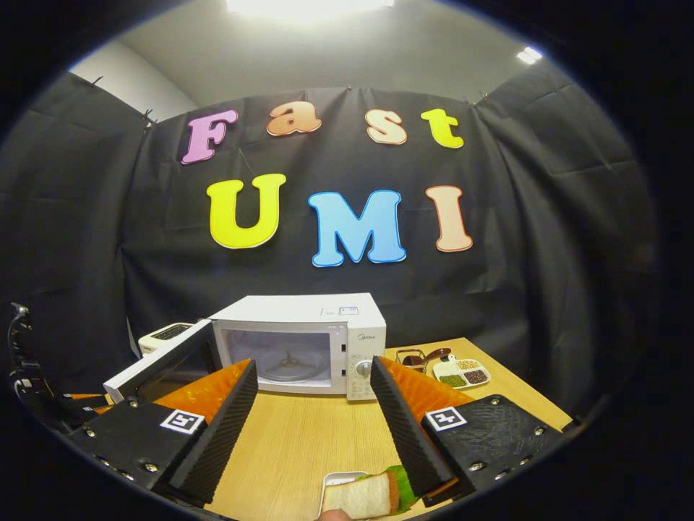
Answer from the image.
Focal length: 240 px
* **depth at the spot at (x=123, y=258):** 67.3 centimetres.
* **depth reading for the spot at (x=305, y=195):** 82.3 centimetres.
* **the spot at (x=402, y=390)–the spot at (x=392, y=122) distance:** 110.9 centimetres.
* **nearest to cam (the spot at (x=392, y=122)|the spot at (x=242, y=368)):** The spot at (x=242, y=368).
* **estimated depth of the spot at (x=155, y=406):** 5.3 centimetres.
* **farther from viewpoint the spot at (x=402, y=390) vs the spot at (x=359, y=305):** The spot at (x=359, y=305).
